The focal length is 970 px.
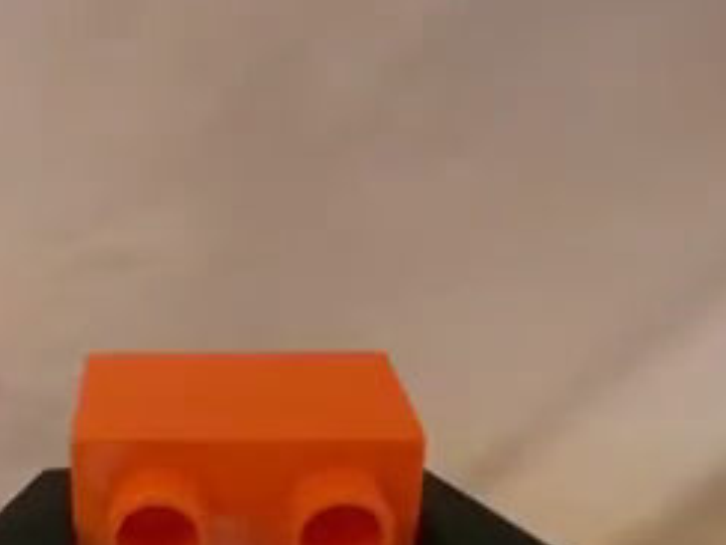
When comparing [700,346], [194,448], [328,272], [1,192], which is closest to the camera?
[194,448]

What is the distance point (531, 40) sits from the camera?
0.225 metres

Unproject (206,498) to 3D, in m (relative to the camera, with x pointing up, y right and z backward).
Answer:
(-0.019, -0.013, -0.081)

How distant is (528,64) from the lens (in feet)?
0.743

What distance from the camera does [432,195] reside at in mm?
235

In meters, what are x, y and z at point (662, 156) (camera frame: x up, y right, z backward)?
(0.026, 0.065, -0.240)

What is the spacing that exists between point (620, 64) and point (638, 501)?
12.1 centimetres

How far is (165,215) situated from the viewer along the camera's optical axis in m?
0.226

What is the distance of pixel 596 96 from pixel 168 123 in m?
0.095

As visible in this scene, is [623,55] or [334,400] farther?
[623,55]

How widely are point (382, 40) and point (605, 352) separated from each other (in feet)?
0.324

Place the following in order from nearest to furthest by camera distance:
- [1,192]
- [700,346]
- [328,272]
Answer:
1. [1,192]
2. [328,272]
3. [700,346]

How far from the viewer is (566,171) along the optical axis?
238 mm

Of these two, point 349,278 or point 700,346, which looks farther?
point 700,346

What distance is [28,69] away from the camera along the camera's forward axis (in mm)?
207

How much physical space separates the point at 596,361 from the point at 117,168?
0.426 ft

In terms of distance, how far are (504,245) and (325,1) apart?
7.2 cm

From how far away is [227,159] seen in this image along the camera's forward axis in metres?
0.223

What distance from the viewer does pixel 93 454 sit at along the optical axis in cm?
8.0

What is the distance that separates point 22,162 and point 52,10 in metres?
0.035

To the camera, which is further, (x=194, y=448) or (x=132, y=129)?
(x=132, y=129)

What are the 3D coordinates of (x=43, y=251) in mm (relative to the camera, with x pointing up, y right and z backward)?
(5, -77, -224)

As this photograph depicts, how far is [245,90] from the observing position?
218mm
